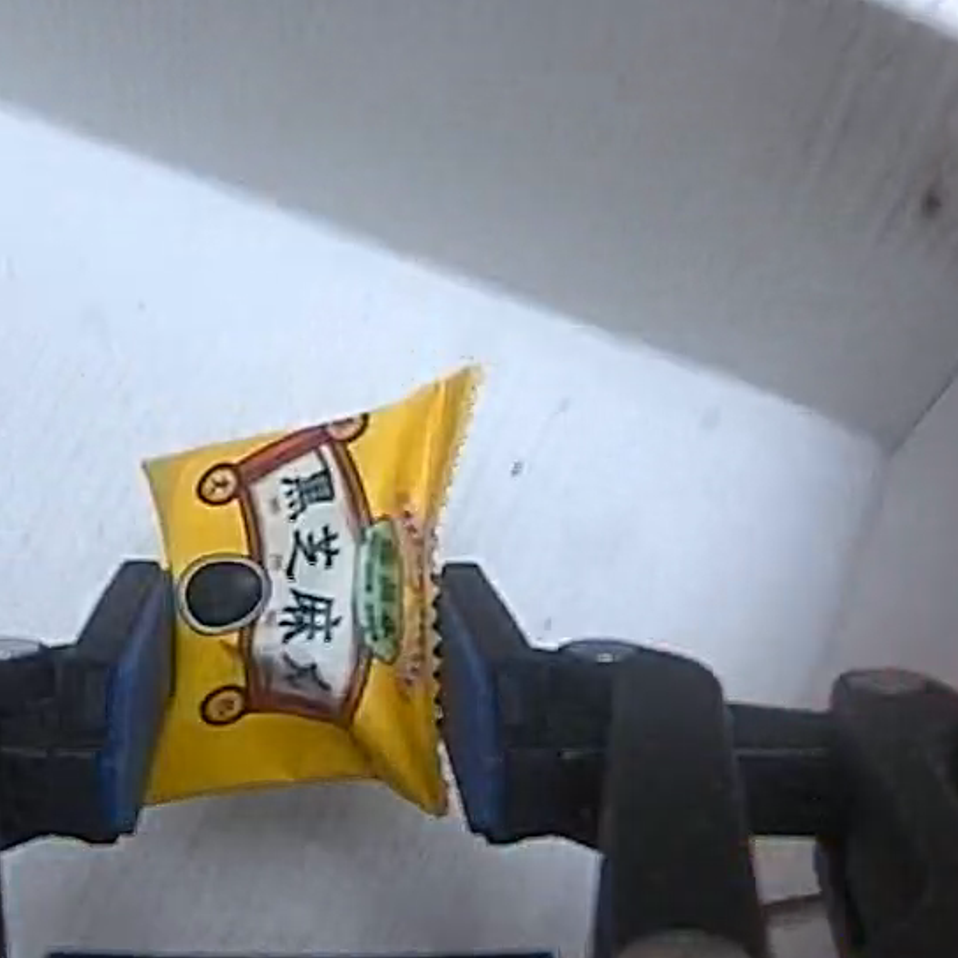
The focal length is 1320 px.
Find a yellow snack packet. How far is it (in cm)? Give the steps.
Location: (298, 537)
Opposite edges: (298, 783), (311, 427)
Size in pixels = sqrt((311 - 298)^2 + (783 - 427)^2) = 356 px
Actual size: about 4.2 cm
Distance from the camera = focal length * actual size / size in pixels = 1320 * 4.2 / 356 = 15.6 cm
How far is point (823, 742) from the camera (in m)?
0.088
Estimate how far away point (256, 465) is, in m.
0.157
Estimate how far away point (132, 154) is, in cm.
28.8
